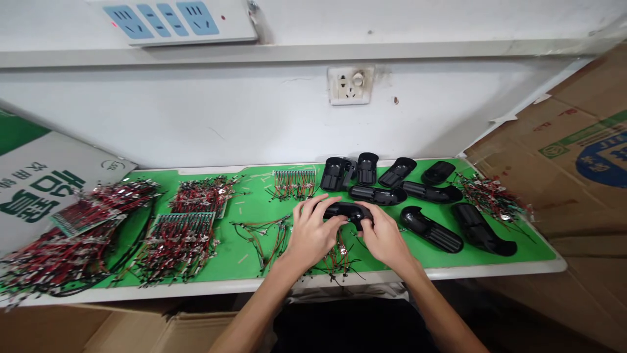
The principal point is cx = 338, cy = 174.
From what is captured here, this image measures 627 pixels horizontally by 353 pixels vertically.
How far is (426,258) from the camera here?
1.029ft

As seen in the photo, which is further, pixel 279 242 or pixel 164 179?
pixel 164 179

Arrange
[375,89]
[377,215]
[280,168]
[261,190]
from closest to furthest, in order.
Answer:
[377,215] → [375,89] → [261,190] → [280,168]

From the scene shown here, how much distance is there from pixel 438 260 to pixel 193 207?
0.58m

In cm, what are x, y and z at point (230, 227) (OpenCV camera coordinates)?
(-25.2, 16.3, 36.2)

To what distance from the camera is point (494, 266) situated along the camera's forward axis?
1.012ft

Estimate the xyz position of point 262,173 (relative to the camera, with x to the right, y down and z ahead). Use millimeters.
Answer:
(-229, -8, 473)

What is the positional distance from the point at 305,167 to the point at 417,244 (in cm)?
38.3

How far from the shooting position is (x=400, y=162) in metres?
0.46

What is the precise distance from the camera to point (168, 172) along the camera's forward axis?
19.38 inches

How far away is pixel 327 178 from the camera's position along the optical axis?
0.42 metres

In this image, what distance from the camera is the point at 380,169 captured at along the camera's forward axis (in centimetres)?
48.1

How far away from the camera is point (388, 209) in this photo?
1.269 ft

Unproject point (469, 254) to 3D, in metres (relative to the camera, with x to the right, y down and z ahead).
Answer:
(0.269, 0.215, 0.316)

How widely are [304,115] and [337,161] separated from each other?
18.3cm

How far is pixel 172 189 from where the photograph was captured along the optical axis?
0.44 meters

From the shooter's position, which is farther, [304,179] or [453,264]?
[304,179]

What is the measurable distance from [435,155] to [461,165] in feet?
0.28

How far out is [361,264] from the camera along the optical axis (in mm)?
303

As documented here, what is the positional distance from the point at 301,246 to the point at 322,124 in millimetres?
353

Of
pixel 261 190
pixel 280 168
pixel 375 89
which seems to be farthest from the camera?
pixel 280 168

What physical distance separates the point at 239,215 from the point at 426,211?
0.46 meters

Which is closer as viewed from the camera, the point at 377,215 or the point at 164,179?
the point at 377,215
